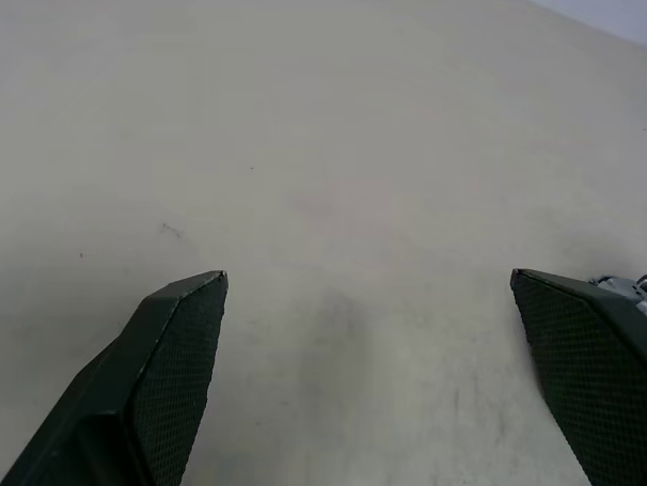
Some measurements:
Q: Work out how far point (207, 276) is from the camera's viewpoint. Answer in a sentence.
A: By my estimate, point (207, 276) is 3.7 in from the camera.
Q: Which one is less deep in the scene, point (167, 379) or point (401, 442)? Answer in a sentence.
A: Point (167, 379) and point (401, 442) differ in depth, and the closer of them is point (167, 379).
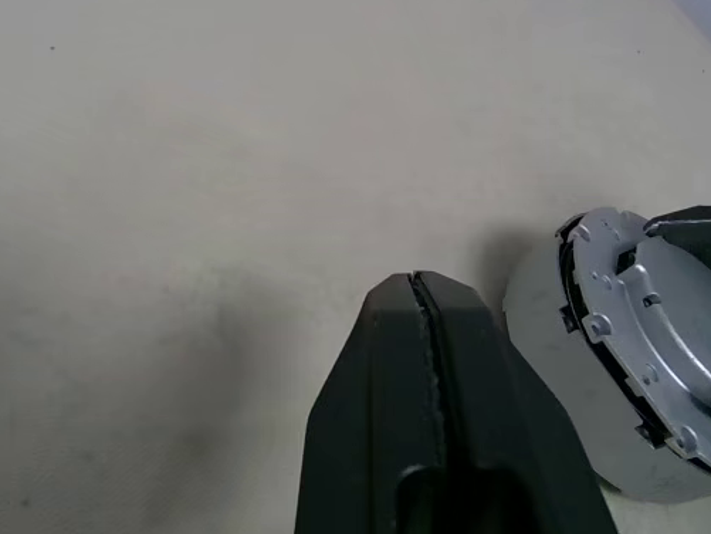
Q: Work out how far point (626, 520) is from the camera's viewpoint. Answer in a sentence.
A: By my estimate, point (626, 520) is 6.7 in from the camera.
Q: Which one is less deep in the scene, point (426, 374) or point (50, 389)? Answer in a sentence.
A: Point (426, 374) and point (50, 389) differ in depth, and the closer of them is point (426, 374).
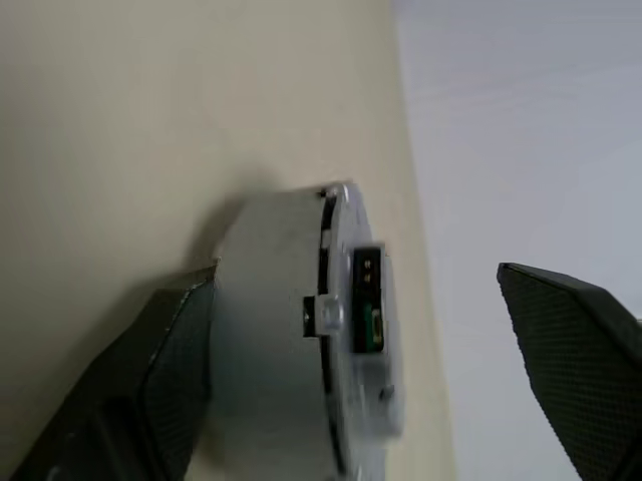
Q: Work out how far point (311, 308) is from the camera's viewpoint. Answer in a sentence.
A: By my estimate, point (311, 308) is 3.4 in from the camera.
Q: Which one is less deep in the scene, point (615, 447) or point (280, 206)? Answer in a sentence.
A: Point (615, 447) and point (280, 206) differ in depth, and the closer of them is point (615, 447).
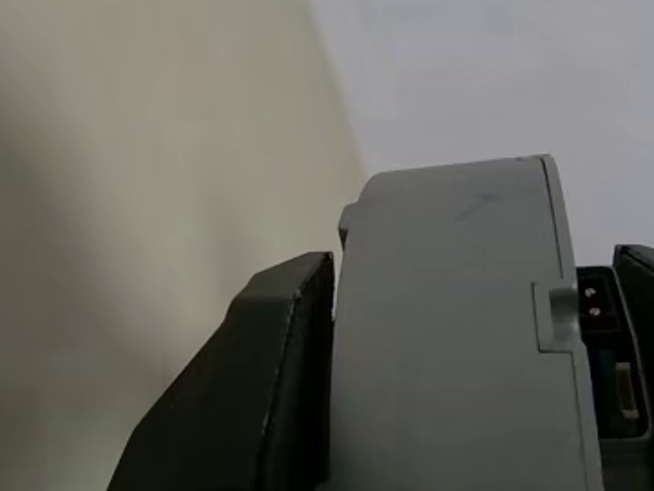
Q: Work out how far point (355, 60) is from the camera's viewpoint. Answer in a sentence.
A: By my estimate, point (355, 60) is 24.2 in from the camera.
